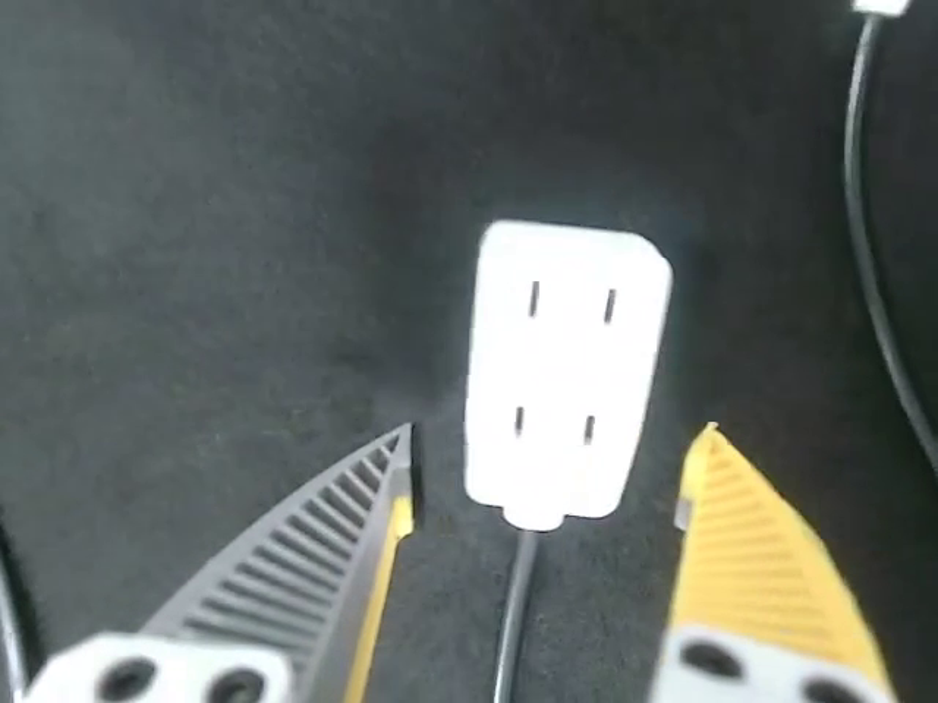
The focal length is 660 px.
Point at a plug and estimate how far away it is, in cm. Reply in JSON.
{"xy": [572, 299], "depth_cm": 10.3}
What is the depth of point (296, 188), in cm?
12.3
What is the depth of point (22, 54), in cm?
12.0
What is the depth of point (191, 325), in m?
0.133
